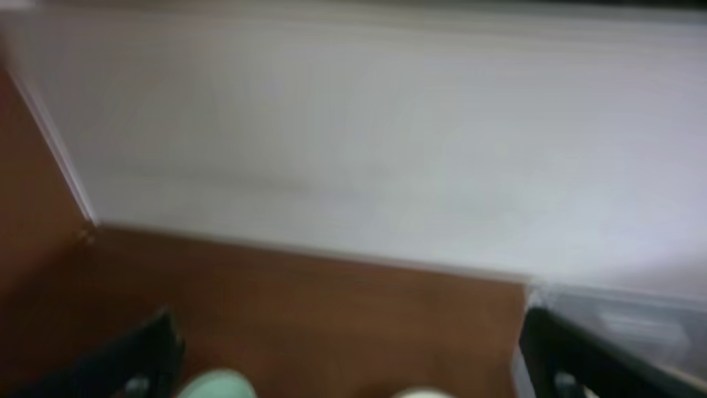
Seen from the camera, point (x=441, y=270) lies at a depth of 0.612m.
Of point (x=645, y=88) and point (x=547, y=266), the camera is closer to point (x=645, y=88).
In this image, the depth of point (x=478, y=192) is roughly 0.521m.
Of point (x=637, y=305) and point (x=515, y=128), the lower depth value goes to point (x=515, y=128).
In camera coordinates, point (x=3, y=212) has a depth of 0.520m.
